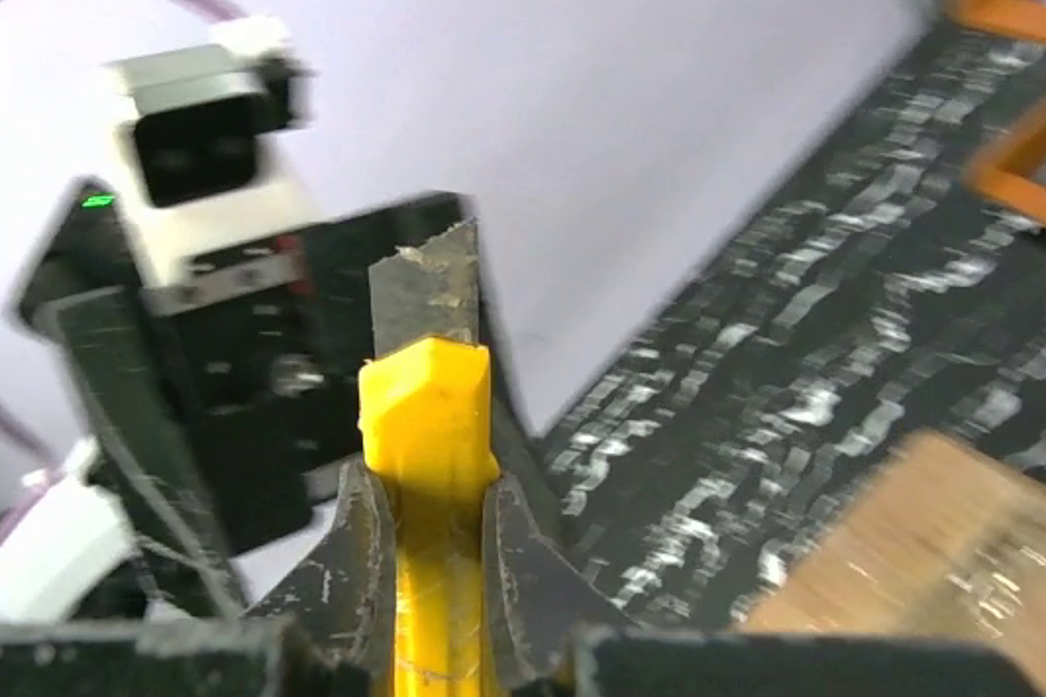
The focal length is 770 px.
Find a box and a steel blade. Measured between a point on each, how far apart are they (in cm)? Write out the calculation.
Box: at (941, 548), depth ≈ 29.8 cm
Steel blade: at (420, 287), depth ≈ 14.3 cm
Difference across the image ≈ 21.2 cm
Depth difference = 29.8 - 14.3 = 15.5 cm
Distance = √(difference across the image² + depth difference²) = √(21.2² + 15.5²) = 26.3 cm
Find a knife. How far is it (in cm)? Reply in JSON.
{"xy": [430, 421], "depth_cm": 12.9}
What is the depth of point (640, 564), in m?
0.675
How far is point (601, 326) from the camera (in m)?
0.865
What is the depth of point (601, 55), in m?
0.724
